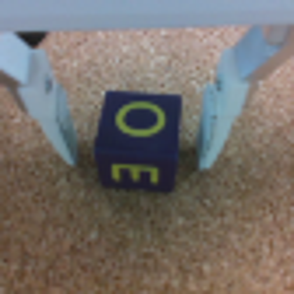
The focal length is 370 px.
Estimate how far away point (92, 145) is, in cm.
19.7
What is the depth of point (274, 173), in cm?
18.8
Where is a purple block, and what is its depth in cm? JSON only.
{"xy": [138, 141], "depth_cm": 15.7}
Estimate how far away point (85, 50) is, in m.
0.24
